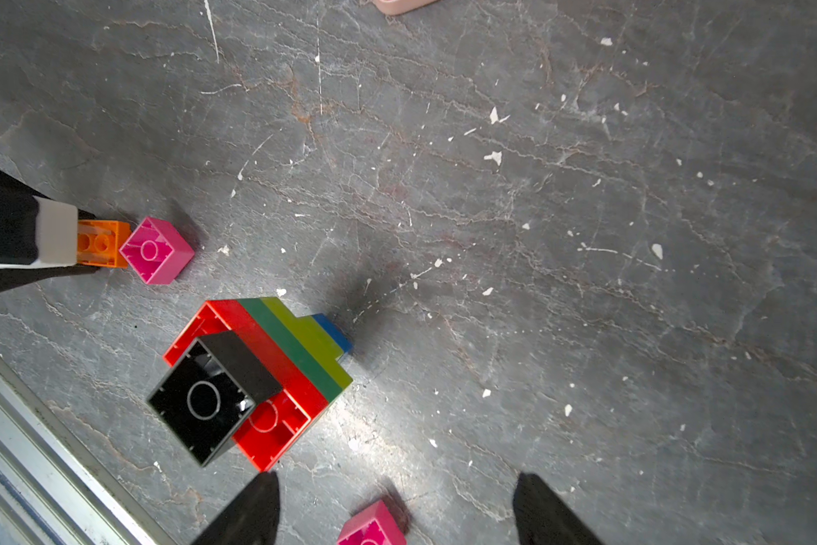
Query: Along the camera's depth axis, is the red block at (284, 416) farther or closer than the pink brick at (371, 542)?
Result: Closer.
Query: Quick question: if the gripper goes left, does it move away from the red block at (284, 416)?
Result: No.
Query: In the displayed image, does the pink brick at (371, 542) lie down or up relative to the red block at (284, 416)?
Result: Down.
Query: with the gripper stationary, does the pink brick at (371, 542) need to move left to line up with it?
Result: No.
